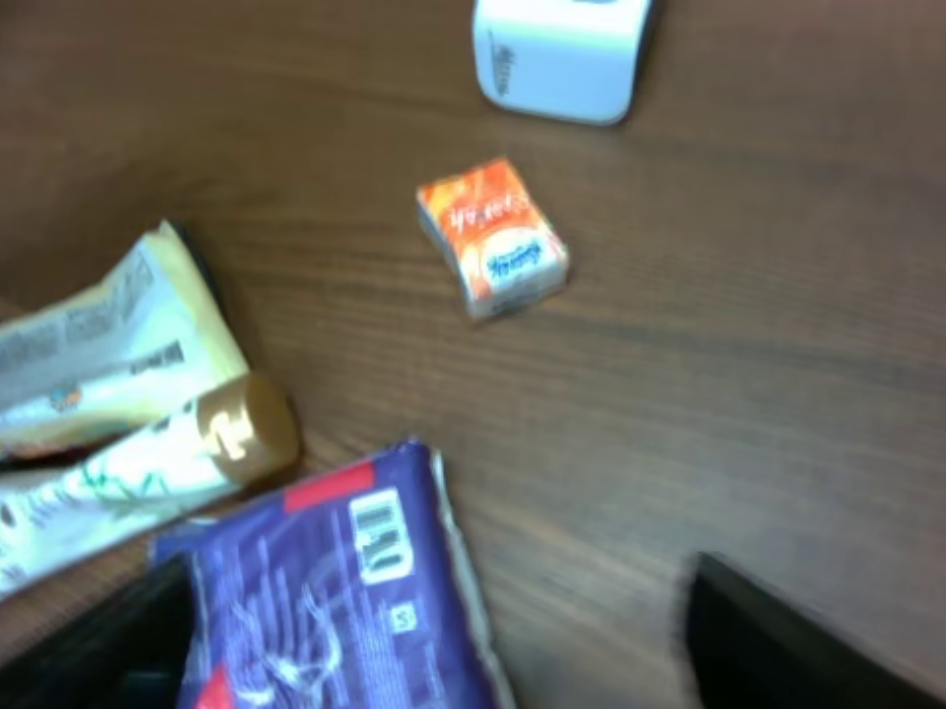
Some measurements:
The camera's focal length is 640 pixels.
Query: Ignoring left-right and up-down, how far ahead of the fingers along the gripper's pointing direction is the white scanner at (x=554, y=46)? Measure in centimetres.
Result: 29
Query: find the forward offset of the orange Kleenex tissue pack at (x=485, y=223) from the fingertips along the approach axis
Measure in centimetres.
Result: 24
Query: need to line the fingers up with the orange Kleenex tissue pack at (x=485, y=223), which way, left or right?
Result: right
Query: From fingertips to the barcode at (x=385, y=548), what's the distance? Measure in centimetres.
Result: 15
